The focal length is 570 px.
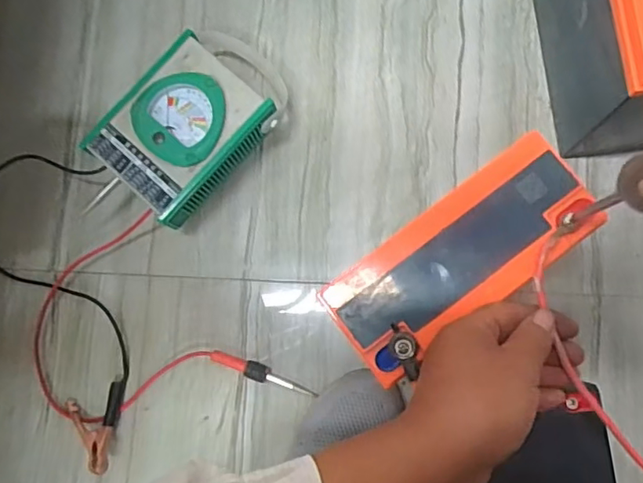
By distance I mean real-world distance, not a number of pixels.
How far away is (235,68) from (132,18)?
0.478 ft

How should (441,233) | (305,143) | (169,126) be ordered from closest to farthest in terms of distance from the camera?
(441,233)
(169,126)
(305,143)

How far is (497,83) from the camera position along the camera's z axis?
1.879 ft

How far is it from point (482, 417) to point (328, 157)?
0.352m

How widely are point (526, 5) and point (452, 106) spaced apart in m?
0.129

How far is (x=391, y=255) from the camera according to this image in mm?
379

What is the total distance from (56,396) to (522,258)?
476 millimetres

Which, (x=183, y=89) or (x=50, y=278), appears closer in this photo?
(x=183, y=89)

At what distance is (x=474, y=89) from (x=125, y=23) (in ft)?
1.261

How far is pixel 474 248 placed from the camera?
0.377m

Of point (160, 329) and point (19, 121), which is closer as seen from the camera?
point (160, 329)

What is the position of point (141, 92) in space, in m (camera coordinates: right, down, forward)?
(-0.170, -0.140, 0.538)

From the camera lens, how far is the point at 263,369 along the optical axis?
55.1 cm

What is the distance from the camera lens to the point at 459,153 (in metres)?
0.567

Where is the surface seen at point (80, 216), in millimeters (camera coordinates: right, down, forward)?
(-254, -26, 602)

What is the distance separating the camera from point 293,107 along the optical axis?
0.588m

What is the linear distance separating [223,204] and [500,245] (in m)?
0.305

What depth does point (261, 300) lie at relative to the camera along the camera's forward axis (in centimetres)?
56.7

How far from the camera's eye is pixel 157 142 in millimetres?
522

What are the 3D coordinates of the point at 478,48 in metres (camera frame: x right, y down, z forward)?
(0.160, -0.196, 0.580)

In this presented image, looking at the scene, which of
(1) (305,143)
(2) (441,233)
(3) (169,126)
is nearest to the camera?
(2) (441,233)

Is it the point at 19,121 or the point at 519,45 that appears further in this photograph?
the point at 19,121

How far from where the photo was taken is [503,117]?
567 millimetres
